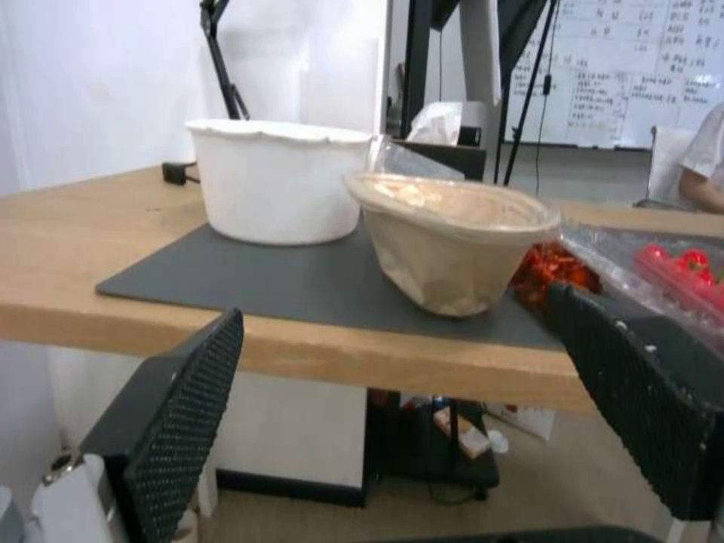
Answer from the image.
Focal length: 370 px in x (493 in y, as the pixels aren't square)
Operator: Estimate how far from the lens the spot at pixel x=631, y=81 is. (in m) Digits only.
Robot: 2.35
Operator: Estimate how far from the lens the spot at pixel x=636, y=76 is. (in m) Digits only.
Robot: 2.34
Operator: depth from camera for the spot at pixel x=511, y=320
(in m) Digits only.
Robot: 0.30
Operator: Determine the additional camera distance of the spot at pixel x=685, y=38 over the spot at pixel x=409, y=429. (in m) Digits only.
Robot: 0.95
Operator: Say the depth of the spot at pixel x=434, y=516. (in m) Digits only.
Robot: 1.11
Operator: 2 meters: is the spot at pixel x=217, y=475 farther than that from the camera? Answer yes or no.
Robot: no
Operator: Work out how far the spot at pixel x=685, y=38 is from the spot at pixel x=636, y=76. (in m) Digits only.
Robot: 0.30
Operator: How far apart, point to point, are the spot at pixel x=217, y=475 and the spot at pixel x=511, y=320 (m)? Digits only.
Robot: 1.09
